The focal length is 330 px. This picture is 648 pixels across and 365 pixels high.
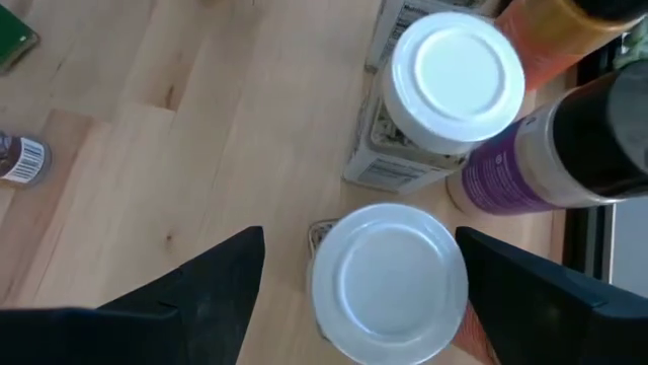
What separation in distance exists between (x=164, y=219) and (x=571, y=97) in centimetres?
24.2

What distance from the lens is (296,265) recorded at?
0.191 m

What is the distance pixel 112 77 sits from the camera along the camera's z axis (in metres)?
0.247

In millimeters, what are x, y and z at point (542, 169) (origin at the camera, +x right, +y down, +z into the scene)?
(84, -5, 129)

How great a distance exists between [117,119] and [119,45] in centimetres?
6.1

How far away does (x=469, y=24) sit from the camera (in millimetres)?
106

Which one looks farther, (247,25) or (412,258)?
(247,25)

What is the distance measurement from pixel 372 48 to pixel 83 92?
21.6 cm

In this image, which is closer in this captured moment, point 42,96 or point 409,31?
point 409,31

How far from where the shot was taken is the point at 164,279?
69mm

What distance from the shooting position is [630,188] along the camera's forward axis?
0.108 m

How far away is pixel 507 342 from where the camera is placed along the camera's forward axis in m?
0.080

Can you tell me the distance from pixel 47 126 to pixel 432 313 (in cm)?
28.8

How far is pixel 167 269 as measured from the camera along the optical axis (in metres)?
0.226

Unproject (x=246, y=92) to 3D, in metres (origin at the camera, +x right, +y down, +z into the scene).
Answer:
(-0.053, -0.058, 0.209)

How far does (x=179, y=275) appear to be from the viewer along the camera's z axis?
0.070 meters

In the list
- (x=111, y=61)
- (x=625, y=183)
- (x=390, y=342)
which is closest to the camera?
(x=390, y=342)
